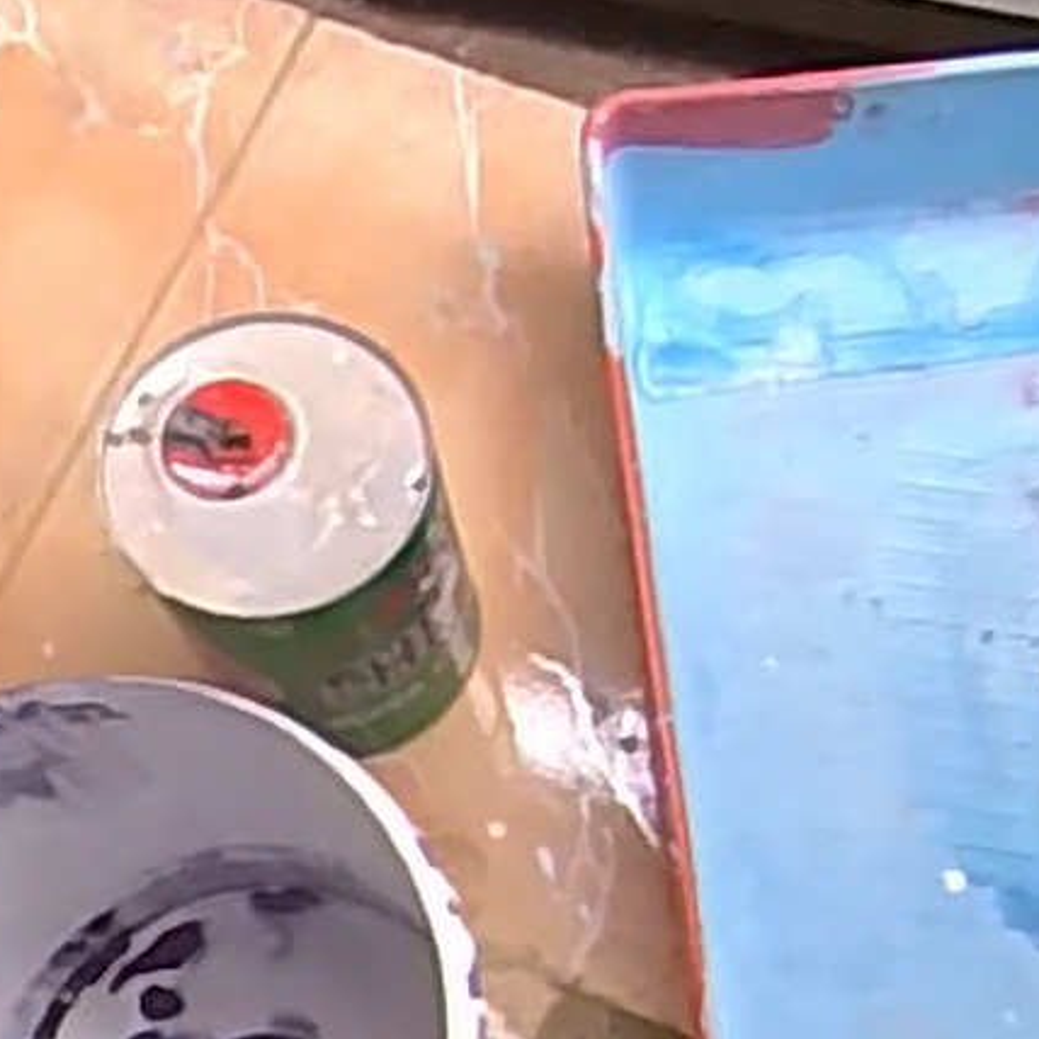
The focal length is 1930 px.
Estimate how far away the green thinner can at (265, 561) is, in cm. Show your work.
Opposite edges: (326, 318), (328, 742)
Real span: about 14.0 cm
Apparent span = sqrt((328 - 326)^2 + (742 - 318)^2) = 424 px
Distance from the camera = focal length * real span / apparent span = 1930 * 14.0 / 424 = 63.7 cm
